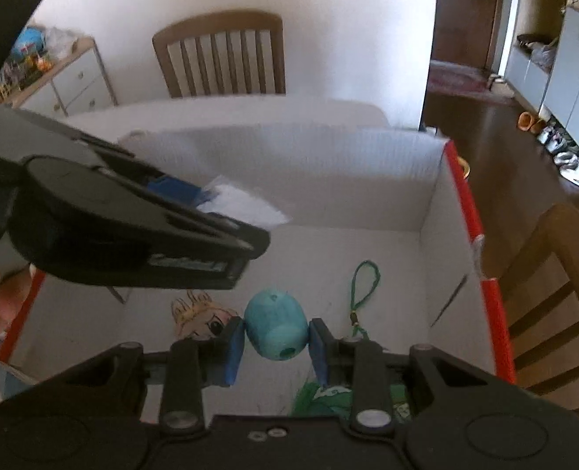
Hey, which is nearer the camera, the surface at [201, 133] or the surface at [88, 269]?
the surface at [88, 269]
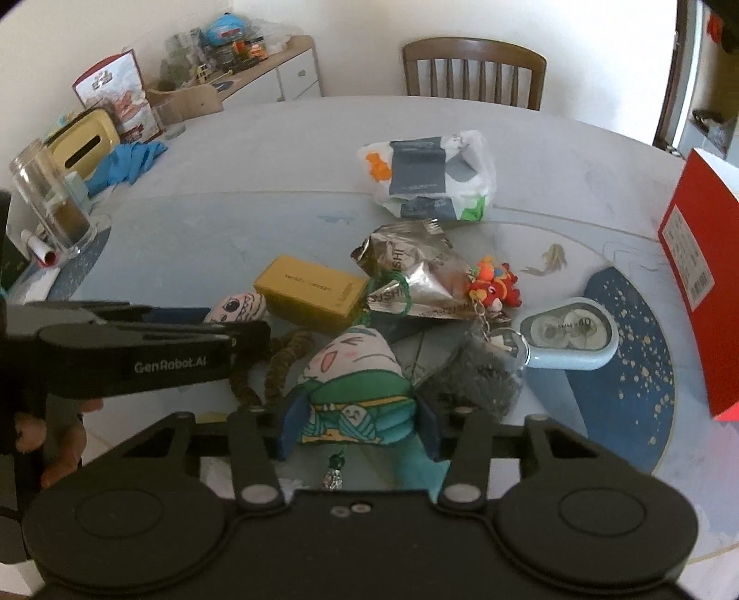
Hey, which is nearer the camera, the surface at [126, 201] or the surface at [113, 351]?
the surface at [113, 351]
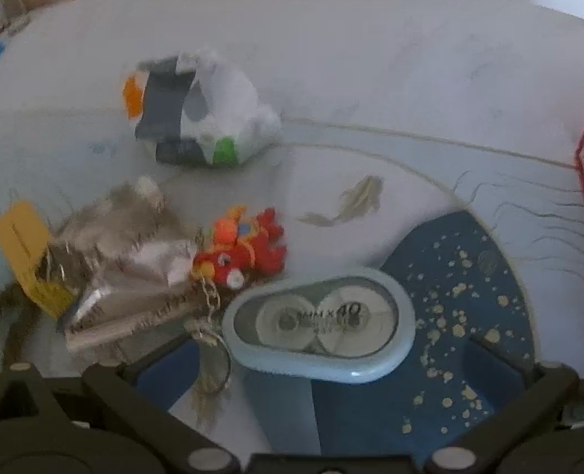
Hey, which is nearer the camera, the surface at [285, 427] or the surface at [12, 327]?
the surface at [285, 427]
